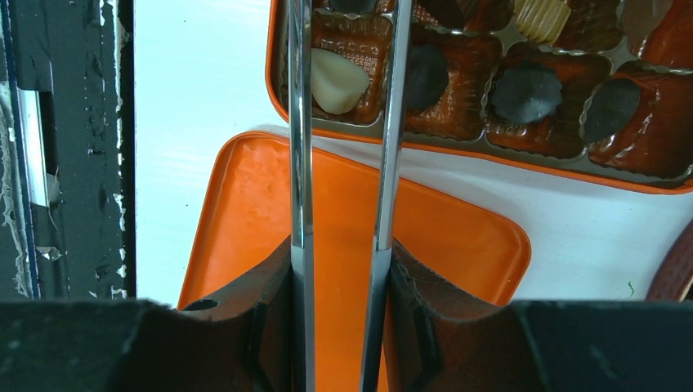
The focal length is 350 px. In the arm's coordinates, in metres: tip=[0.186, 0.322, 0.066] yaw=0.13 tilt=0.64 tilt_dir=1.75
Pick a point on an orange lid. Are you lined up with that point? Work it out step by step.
Orange lid: at (462, 240)
Spot straight below the gripper: (345, 202)
Offset right in the picture ≈ 0.070 m
Offset up in the picture ≈ -0.022 m
Picture right, in the arm's axes = (cos(yaw), sin(yaw)) = (cos(0.13), sin(0.13)) = (0.992, 0.130)
Picture up, in the arm's axes = (-sin(yaw), cos(yaw)) = (-0.130, 0.992)
Move = offset right × picture right + offset up × picture up = 0.070 × (0.992, 0.130) + (-0.022) × (-0.130, 0.992) = (0.072, -0.013) m
Goal = tip + move = (0.186, 0.322) + (0.072, -0.013) = (0.258, 0.309) m
Length of the move = √(0.072² + (-0.013)²) = 0.073 m
Lined up (within 0.02 m)? 0.073 ≥ 0.02, so no
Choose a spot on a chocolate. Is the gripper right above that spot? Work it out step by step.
Chocolate: at (617, 97)
Spot straight below the gripper: (345, 202)
Offset right in the picture ≈ 0.124 m
Offset up in the picture ≈ 0.058 m
Picture right, in the arm's axes = (cos(yaw), sin(yaw)) = (cos(0.13), sin(0.13)) = (0.992, 0.130)
Picture up, in the arm's axes = (-sin(yaw), cos(yaw)) = (-0.130, 0.992)
Move = offset right × picture right + offset up × picture up = 0.124 × (0.992, 0.130) + 0.058 × (-0.130, 0.992) = (0.115, 0.074) m
Goal = tip + move = (0.186, 0.322) + (0.115, 0.074) = (0.301, 0.396) m
Length of the move = √(0.115² + 0.074²) = 0.137 m
Lined up (within 0.02 m)? 0.137 ≥ 0.02, so no
